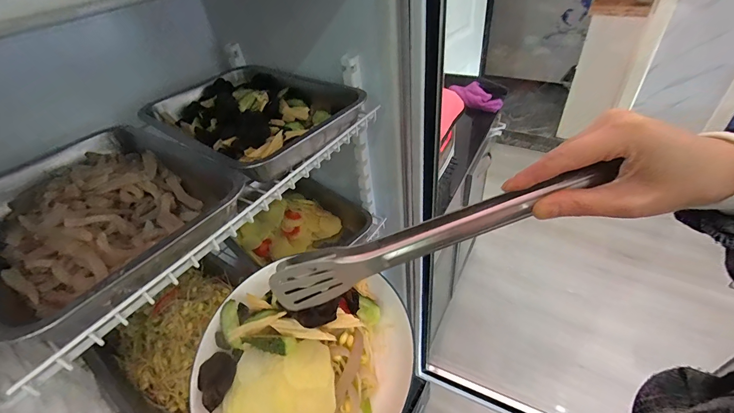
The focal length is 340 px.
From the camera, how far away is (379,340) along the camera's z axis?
0.33m

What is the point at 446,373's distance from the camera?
3.516ft

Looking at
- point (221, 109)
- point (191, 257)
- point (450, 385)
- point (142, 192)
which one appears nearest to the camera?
point (191, 257)

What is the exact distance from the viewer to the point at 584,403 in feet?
4.08

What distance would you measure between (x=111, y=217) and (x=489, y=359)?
1.43 meters

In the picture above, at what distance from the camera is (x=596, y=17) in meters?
1.88

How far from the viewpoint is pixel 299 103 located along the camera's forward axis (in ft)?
1.75

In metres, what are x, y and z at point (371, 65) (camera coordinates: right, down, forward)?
(0.007, -0.205, 0.495)

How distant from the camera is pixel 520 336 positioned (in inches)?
57.04

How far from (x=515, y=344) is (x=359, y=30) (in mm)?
1416

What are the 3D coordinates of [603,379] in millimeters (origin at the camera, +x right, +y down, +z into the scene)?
(904, 663, 1300)

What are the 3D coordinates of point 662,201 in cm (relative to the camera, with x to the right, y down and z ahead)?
(19.1, -0.3, 21.9)

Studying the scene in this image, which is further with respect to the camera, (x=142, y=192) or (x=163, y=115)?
(x=163, y=115)

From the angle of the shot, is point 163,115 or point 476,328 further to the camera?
point 476,328

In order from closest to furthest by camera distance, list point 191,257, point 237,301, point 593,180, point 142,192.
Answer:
1. point 593,180
2. point 191,257
3. point 237,301
4. point 142,192

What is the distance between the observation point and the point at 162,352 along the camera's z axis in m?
0.47

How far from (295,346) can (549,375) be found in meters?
1.42

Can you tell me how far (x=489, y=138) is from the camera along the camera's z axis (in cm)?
128.7

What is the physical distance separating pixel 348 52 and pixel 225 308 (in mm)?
385

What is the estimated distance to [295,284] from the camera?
26.3 centimetres

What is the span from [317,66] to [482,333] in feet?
4.32

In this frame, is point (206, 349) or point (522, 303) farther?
point (522, 303)
